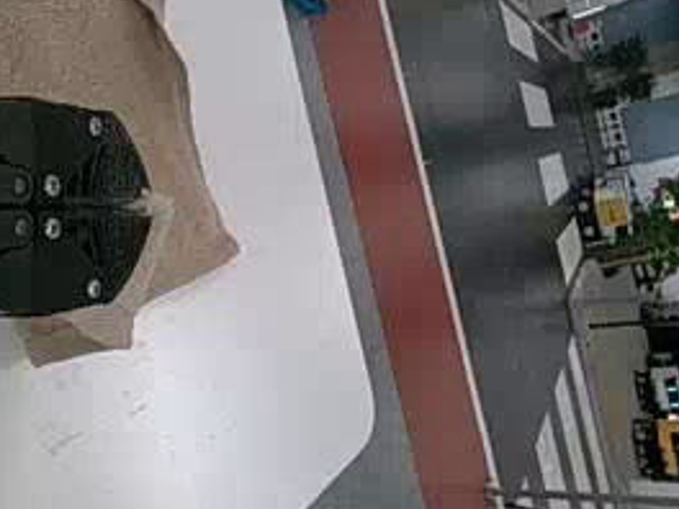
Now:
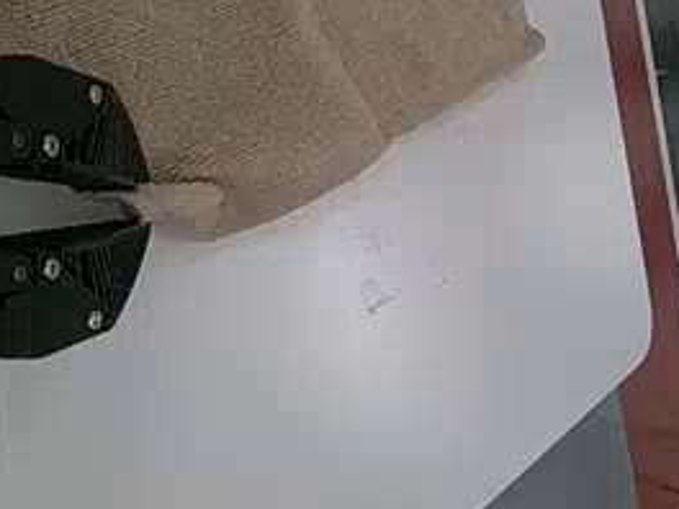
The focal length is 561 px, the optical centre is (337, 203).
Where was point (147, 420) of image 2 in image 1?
out of view
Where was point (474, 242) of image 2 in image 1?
[174, 360]
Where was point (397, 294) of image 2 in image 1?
[81, 424]
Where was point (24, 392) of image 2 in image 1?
out of view
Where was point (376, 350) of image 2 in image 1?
[54, 486]
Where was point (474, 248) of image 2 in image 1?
[174, 365]
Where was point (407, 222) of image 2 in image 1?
[95, 350]
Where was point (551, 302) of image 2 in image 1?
[263, 403]
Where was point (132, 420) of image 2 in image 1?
out of view
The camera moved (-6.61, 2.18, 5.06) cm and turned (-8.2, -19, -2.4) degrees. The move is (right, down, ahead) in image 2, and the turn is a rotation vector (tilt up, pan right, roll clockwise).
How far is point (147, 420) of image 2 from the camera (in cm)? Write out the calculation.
In image 1: out of view, so can't triangulate
Estimated depth ≈ 20.8 cm
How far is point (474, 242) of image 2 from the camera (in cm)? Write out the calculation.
In image 1: (174, 360)
Lens distortion: small
Without the rotation = (174, 360) rotated by (8.2, 19, 2.4) degrees = (362, 269)
Parallax in x = 362 − 474 = -112 px
Pixels from centre = 362 − 337 = 25 px
Depth = (focal length × move right − pixels from centre × move ahead) / parallax = (561 × (-6.61) − 25 × 5.06) / (-112) = (-3708.21 − 126.5) / (-112) = -3834.71 / (-112) = 34.2 cm
